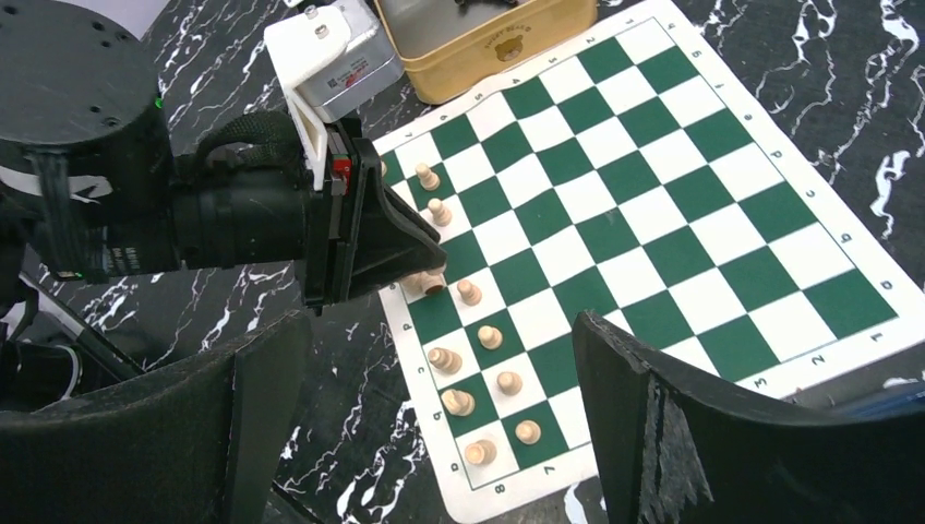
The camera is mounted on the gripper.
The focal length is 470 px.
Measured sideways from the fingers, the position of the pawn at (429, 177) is 0.02 m left.
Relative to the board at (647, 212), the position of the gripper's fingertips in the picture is lower.
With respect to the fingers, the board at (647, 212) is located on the right.
